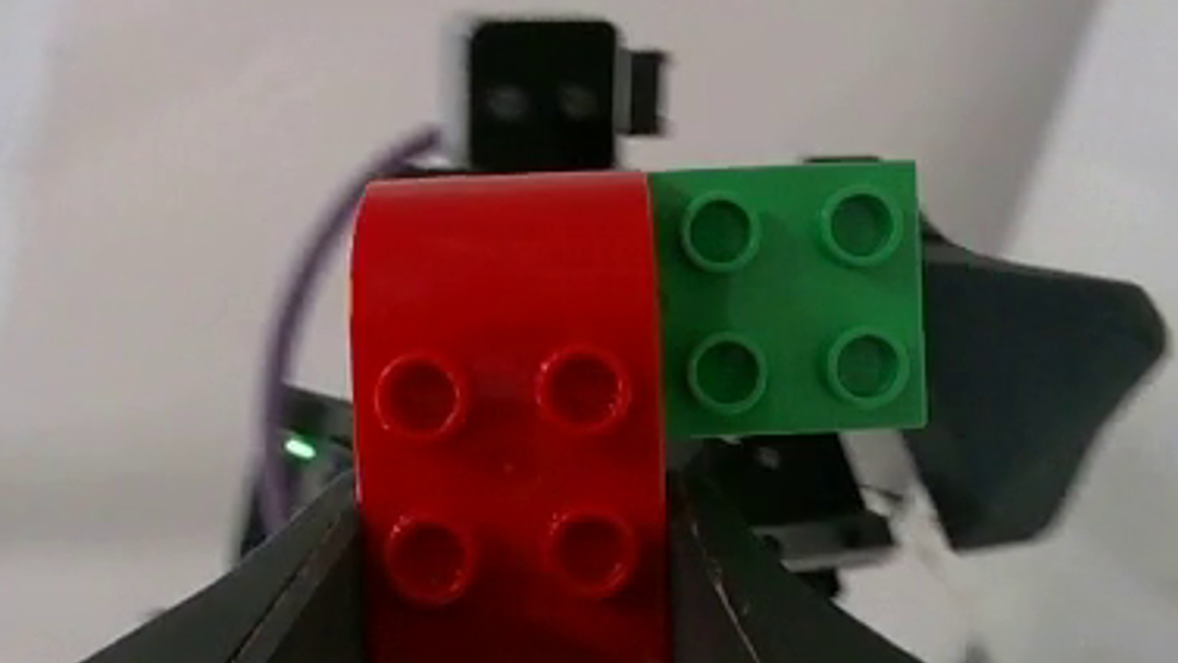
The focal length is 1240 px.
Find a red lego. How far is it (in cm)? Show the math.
Pixel: (507, 339)
Edge pixels: (356, 455), (662, 441)
Size in pixels = sqrt((662 - 356)^2 + (455 - 441)^2) = 306 px
True size ≈ 3.1 cm
Distance = focal length * true size / size in pixels = 1240 * 3.1 / 306 = 12.6 cm
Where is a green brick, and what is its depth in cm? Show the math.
Pixel: (785, 261)
Edge pixels: (782, 168), (797, 431)
Size in pixels = sqrt((797 - 782)^2 + (431 - 168)^2) = 263 px
True size ≈ 3.0 cm
Distance = focal length * true size / size in pixels = 1240 * 3.0 / 263 = 14.1 cm
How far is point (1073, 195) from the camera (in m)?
0.631
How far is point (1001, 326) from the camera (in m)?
0.215
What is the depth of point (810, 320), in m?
0.140
